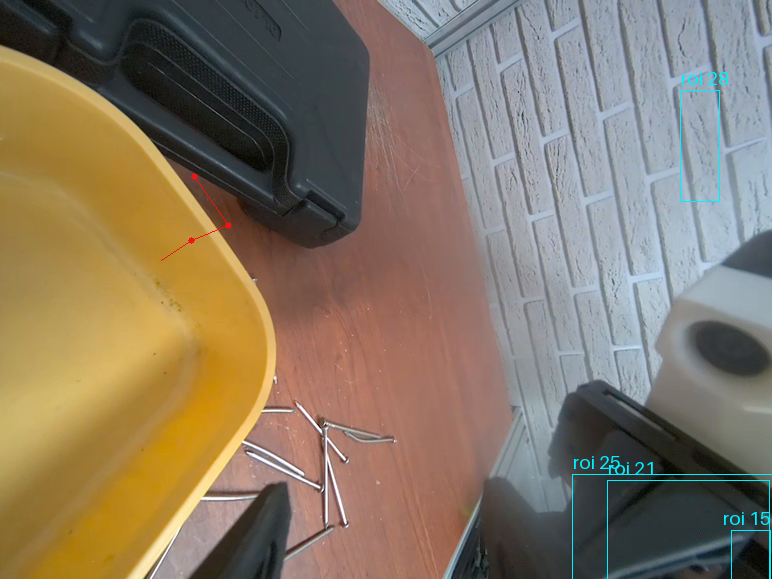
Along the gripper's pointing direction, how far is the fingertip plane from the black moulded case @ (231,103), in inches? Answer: about 6.4 inches
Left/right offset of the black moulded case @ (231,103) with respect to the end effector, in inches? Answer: left by 3.7 inches
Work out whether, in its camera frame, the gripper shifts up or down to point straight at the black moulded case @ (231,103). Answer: up
